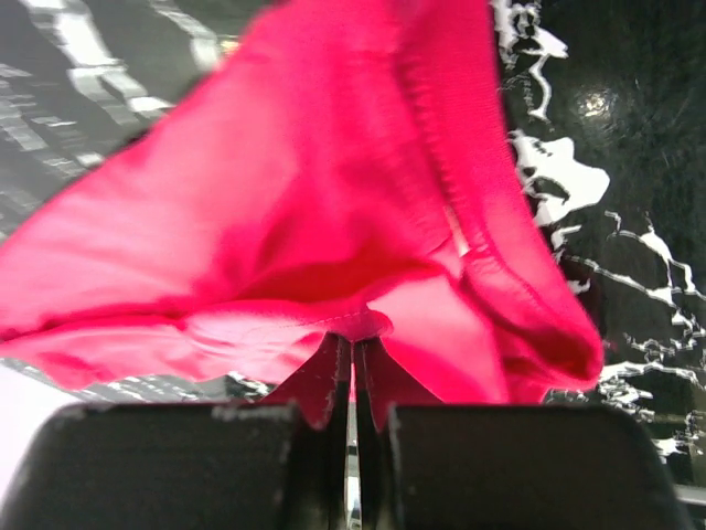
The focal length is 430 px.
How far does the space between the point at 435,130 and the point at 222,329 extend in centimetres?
17.9

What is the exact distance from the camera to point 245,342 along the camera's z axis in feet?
0.88

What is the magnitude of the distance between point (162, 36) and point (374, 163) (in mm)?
79

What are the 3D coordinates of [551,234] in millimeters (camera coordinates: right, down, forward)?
(73, -13, 162)

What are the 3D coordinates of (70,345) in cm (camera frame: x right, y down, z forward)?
(-27.0, 7.1, 40.1)

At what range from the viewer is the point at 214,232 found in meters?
0.21

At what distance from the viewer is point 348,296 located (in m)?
0.19

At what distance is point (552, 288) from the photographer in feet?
0.56

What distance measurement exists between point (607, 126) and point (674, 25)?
2.8cm

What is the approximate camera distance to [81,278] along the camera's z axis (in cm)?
29.3

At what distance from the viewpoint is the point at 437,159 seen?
0.14 m

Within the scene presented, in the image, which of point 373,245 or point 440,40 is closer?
point 440,40

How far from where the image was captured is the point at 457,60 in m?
0.12

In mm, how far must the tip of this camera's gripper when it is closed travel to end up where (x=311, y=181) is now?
57

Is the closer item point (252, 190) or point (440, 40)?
point (440, 40)

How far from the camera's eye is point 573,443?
32 mm

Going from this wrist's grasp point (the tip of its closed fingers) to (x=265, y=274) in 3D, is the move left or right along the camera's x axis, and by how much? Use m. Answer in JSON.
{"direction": "left", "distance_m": 0.045}

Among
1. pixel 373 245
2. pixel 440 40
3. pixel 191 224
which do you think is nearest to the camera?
pixel 440 40

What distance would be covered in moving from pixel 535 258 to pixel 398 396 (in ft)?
0.34

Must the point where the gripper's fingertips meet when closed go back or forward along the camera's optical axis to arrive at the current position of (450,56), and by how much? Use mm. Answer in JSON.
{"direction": "back", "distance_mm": 32}

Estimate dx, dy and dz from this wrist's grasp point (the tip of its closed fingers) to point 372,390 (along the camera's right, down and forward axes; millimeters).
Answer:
(5, 5, -63)

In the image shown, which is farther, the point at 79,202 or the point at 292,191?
the point at 79,202

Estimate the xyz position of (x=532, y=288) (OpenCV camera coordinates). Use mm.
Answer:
(70, 8, 174)

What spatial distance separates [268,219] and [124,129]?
6.8 centimetres

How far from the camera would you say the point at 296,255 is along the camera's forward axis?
0.658 ft

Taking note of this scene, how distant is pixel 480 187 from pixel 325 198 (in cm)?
5.8

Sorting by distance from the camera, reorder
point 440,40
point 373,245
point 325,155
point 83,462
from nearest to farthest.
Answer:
point 83,462 < point 440,40 < point 325,155 < point 373,245
